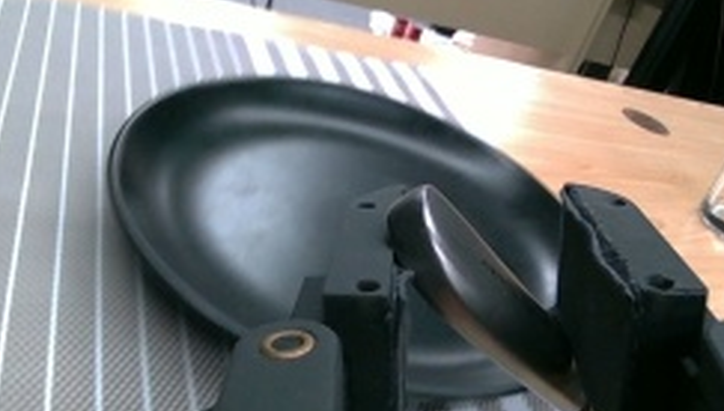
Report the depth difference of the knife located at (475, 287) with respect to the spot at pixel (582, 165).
Around -0.358 metres, I think.
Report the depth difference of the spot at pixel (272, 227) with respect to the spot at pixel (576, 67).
Around -1.792 metres, I think.
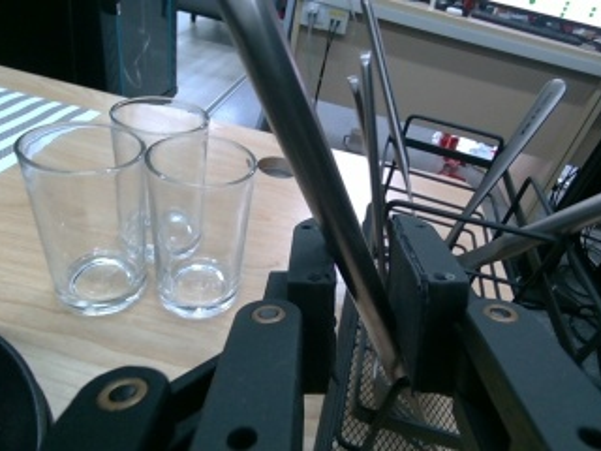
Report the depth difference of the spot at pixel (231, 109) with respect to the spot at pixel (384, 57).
Around 2.007 metres, I think.
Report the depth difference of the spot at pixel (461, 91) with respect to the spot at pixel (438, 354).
Around 1.463 metres, I think.
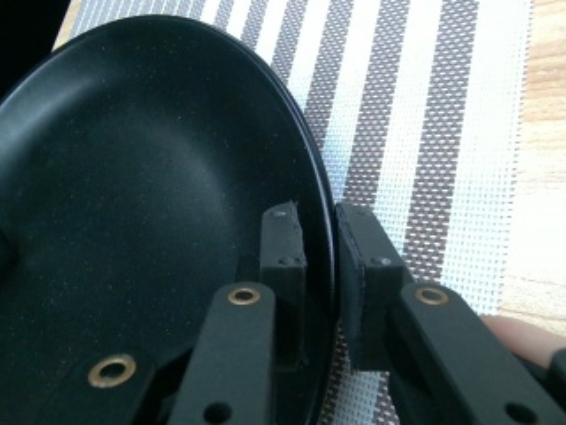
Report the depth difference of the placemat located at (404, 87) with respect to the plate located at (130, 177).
Around -0.044 metres, I think.
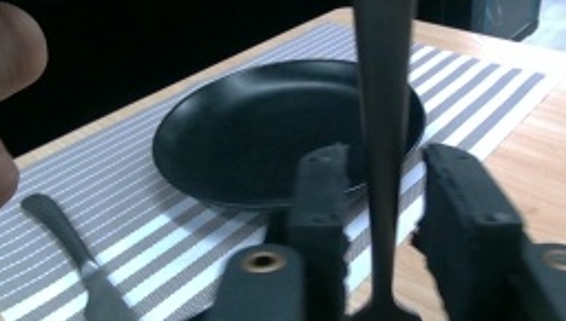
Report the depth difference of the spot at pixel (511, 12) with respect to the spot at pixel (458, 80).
Around 1.277 metres, I think.
